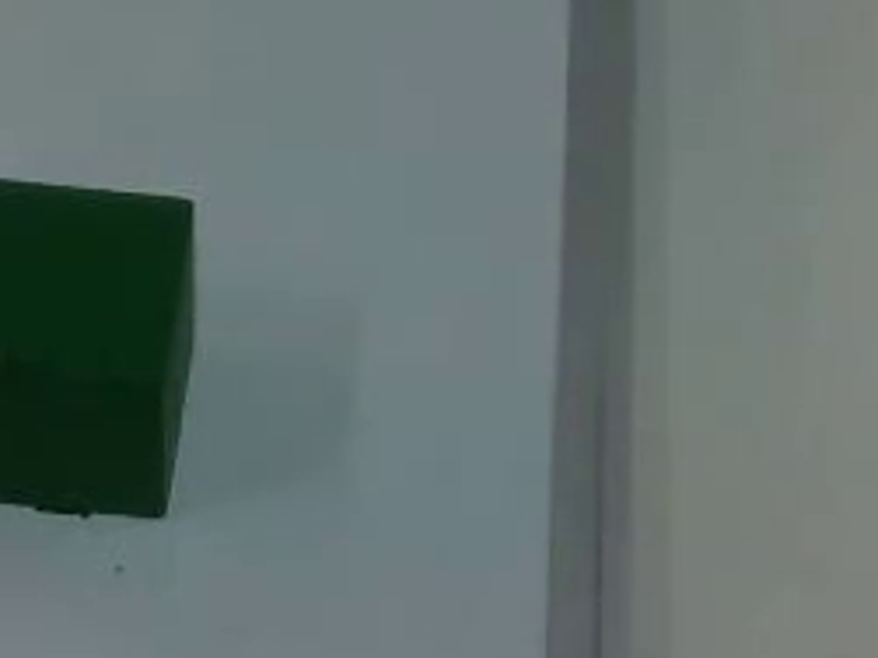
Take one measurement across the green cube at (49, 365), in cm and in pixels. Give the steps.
Physical size ≈ 6.7 cm
Opposite edges: (35, 508), (67, 188)
Apparent size = sqrt((67 - 35)^2 + (508 - 188)^2) = 322 px
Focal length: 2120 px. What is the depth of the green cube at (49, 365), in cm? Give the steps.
Distance from the camera = focal length * physical size / apparent size = 2120 * 6.7 / 322 = 44.1 cm
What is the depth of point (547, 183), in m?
0.507
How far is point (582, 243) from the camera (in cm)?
49.6
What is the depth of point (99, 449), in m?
0.426
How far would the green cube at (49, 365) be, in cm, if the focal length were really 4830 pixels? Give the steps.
Distance from the camera = focal length * physical size / apparent size = 4830 * 6.7 / 322 = 100.5 cm
